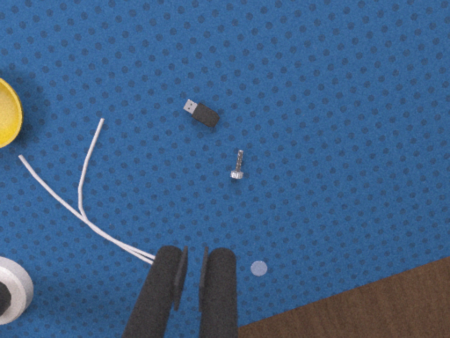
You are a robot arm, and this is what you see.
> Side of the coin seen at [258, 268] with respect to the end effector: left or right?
right
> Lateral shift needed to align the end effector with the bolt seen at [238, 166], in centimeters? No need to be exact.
right 2 cm
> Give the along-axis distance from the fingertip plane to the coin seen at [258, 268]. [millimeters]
~269 mm
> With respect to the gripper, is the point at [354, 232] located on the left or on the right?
right
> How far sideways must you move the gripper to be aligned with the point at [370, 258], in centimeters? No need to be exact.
right 19 cm
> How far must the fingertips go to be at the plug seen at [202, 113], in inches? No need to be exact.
~11 in
